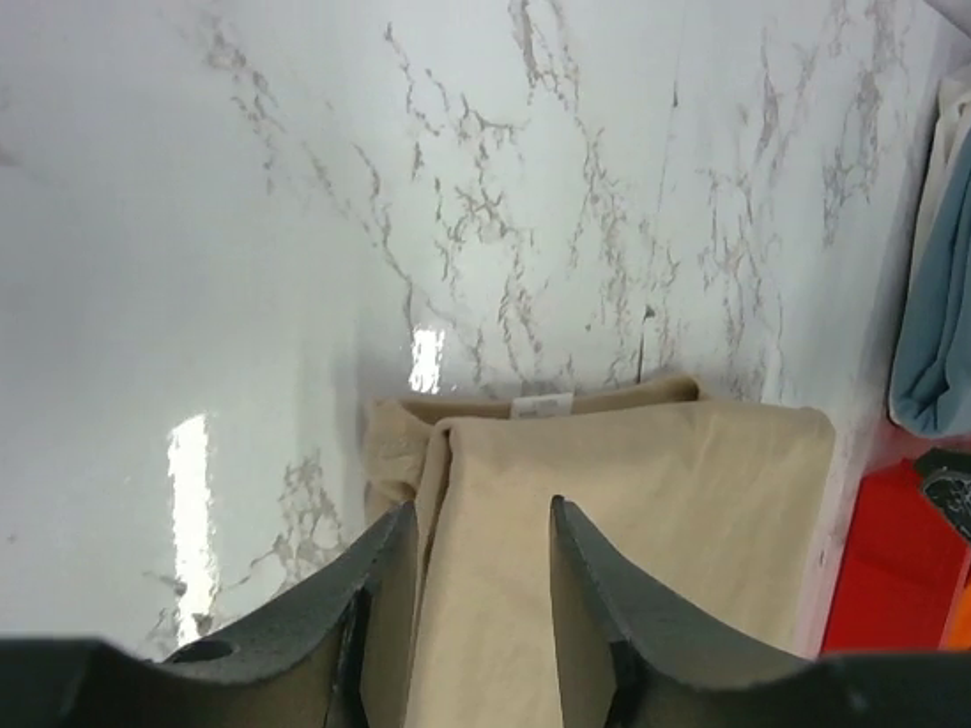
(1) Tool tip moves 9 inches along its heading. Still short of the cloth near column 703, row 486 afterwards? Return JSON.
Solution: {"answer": false}
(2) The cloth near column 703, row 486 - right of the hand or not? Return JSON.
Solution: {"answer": true}
